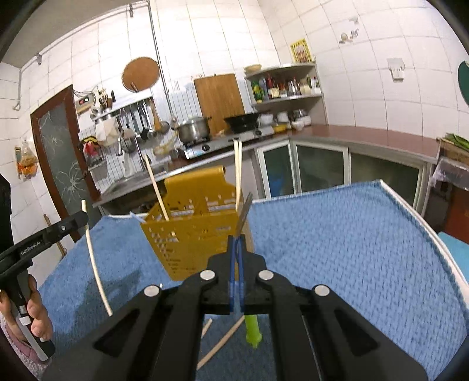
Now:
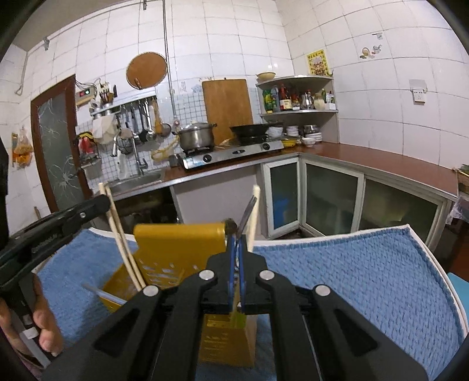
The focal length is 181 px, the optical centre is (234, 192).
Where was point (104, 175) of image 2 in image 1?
[110, 175]
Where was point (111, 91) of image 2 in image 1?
[110, 97]
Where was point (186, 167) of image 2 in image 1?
[187, 157]
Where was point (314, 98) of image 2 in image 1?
[300, 85]
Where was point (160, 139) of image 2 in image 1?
[160, 136]
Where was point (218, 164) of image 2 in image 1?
[216, 153]
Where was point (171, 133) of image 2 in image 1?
[170, 129]
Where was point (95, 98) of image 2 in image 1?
[94, 105]
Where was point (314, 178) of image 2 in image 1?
[304, 157]
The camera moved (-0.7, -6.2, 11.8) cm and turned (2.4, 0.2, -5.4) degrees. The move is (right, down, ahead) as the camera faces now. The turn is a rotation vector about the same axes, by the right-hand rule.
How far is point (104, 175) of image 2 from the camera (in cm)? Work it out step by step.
In image 1: (110, 175)
Lens distortion: too large to triangulate
Estimated depth ≈ 128.6 cm
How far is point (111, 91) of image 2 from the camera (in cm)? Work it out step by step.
In image 1: (110, 97)
Lens distortion: too large to triangulate
Estimated depth ≈ 109.1 cm
